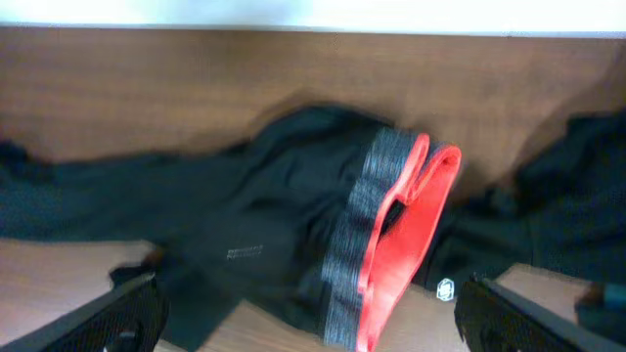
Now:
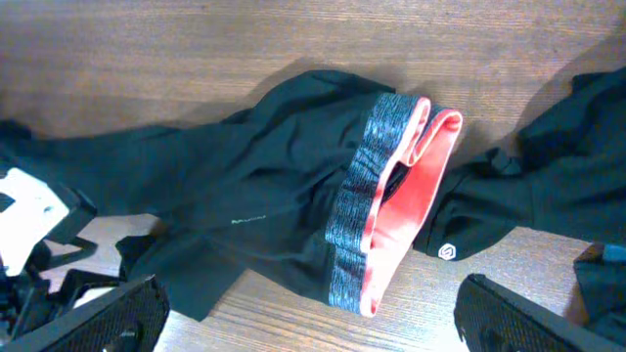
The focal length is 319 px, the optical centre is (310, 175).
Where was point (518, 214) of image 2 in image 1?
[517, 252]
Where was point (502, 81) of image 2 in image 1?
[499, 118]
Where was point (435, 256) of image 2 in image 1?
[433, 295]
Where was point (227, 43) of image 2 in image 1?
[227, 72]
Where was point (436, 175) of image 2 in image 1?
[435, 211]
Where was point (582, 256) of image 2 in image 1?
[583, 298]
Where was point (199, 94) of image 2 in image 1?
[198, 121]
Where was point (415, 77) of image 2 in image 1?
[413, 111]
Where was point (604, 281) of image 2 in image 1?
[606, 324]
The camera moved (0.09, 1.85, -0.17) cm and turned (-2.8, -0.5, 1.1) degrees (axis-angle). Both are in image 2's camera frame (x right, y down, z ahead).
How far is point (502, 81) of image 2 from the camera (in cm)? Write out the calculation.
Same point in image 1: (499, 118)
Lens distortion: small
Corrected for the turn = (499, 118) rotated by (2.8, 0.5, -1.1) degrees = (503, 98)
Parallax in y = 98 - 81 = 17 px
Pixels from centre = 98 - 175 = -77 px
Depth = (focal length * move down - pixels from centre * move ahead) / parallax = (319 * 1.85 - (-77) * (-0.17)) / 17 = (590.15 - 13.09) / 17 = 577.06 / 17 = 33.9 cm
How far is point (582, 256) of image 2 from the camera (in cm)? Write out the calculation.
Same point in image 1: (583, 298)
Lens distortion: small
Corrected for the turn = (583, 298) rotated by (2.8, 0.5, -1.1) degrees = (585, 276)
Parallax in y = 276 - 256 = 20 px
Pixels from centre = 276 - 175 = 101 px
Depth = (focal length * move down - pixels from centre * move ahead) / parallax = (319 * 1.85 - 101 * (-0.17)) / 20 = (590.15 - (-17.17)) / 20 = 607.32 / 20 = 30.4 cm
